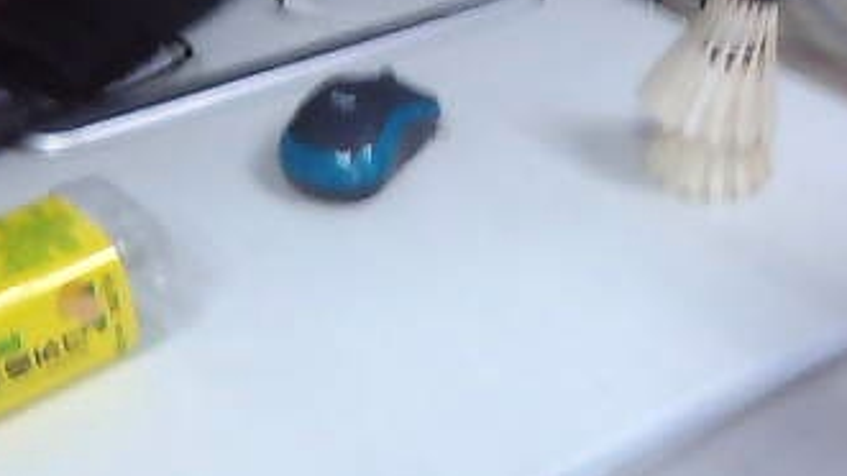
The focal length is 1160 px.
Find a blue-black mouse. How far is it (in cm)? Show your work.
Pixel: (356, 129)
Edges: (314, 92), (392, 169)
Size in pixels = sqrt((392 - 314)^2 + (169 - 92)^2) = 110 px
Real size: about 5.2 cm
Depth = focal length * real size / size in pixels = 1160 * 5.2 / 110 = 54.8 cm
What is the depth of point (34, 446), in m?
0.42
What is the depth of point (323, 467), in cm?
42.0
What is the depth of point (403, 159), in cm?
55.2
